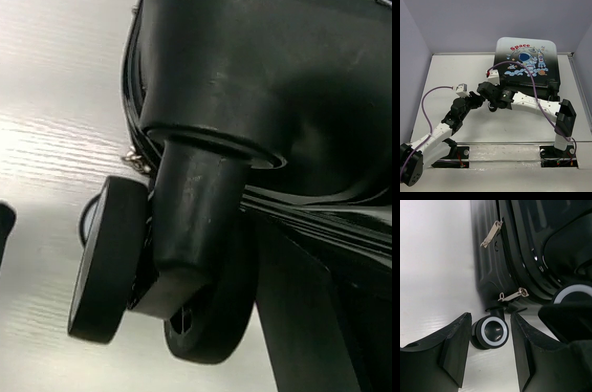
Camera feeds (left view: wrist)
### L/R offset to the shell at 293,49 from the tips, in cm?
Right: 4.6 cm

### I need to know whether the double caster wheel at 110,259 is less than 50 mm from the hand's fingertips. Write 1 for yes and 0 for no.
1

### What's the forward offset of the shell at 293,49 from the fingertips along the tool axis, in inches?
About 0.4 in

